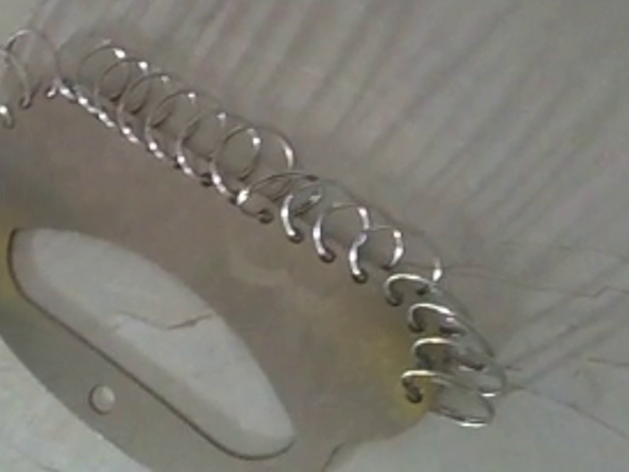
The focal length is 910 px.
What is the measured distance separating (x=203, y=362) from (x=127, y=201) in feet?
0.168

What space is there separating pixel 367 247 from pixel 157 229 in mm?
60

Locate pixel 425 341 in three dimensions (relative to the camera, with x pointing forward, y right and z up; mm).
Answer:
(239, 27, -26)

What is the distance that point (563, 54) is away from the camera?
237 mm

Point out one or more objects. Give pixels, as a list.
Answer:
- keyring [190, 224]

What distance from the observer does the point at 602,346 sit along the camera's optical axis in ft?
0.761

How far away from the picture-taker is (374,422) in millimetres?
242

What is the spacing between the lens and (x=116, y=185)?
0.263 meters

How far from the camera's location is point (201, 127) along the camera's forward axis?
0.259 meters

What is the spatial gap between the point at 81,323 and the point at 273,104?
85 millimetres

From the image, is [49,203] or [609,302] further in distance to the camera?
[49,203]

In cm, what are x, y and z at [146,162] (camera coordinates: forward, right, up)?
(26.1, -4.9, 2.1)

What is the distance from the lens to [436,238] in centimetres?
24.2

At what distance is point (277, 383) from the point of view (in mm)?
248

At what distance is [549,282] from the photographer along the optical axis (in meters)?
0.235

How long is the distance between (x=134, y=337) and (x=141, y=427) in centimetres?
2.5
